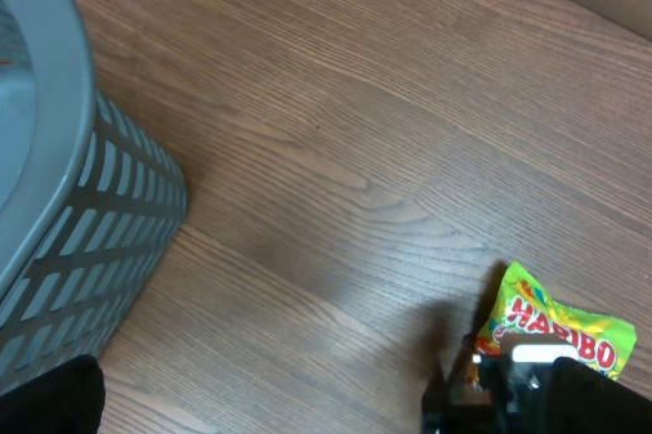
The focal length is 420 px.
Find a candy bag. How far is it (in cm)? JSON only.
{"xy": [526, 313], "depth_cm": 37.2}
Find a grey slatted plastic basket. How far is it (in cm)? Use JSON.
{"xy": [45, 193], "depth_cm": 15.1}
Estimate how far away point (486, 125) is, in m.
0.41
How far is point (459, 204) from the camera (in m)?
0.41
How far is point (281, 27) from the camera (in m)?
0.42
